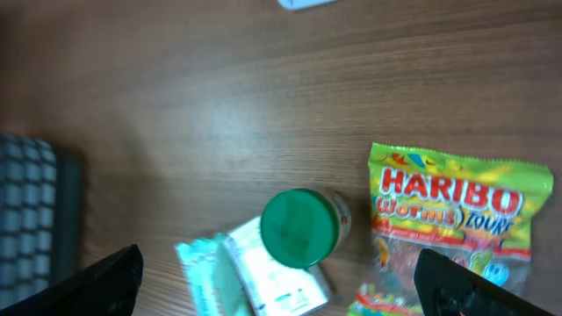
Left/right offset of the green-lidded jar with respect to the end effector?
1.6 centimetres to the right
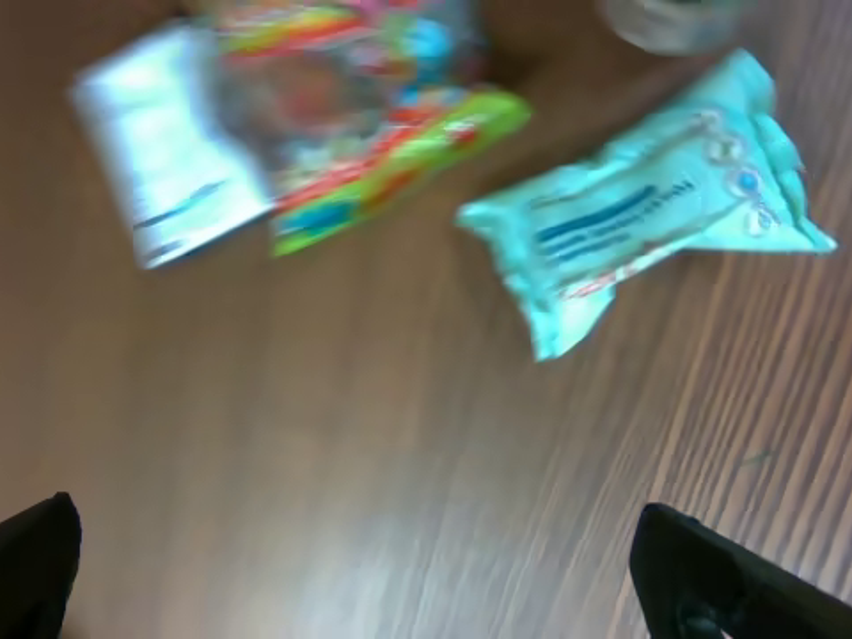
Left/right offset of the white packet at (165,149) with respect to the end effector?
11.1 centimetres to the left
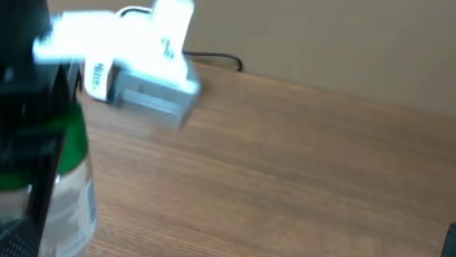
Left/right offset of the jar at (69,197) with respect to the end effector?
8.8 centimetres to the left
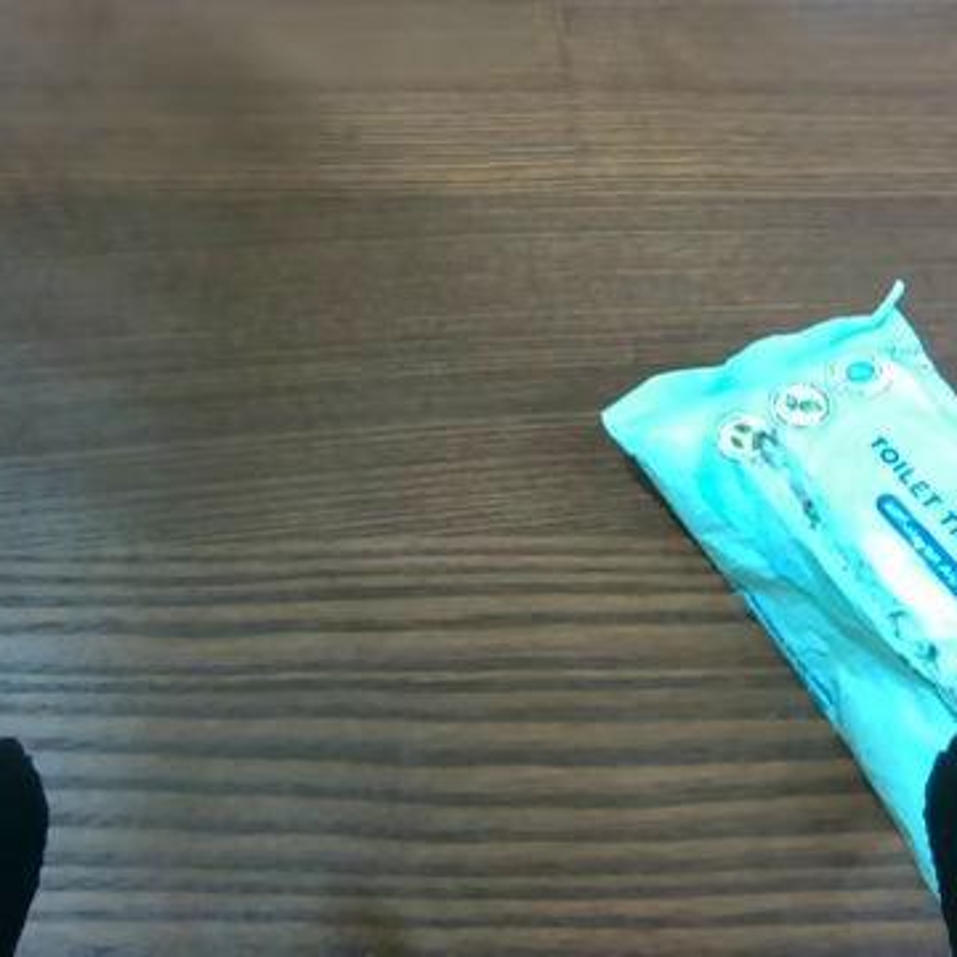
Left/right offset of the toilet tissue wipes pack with respect to the end effector?
8.9 centimetres to the right
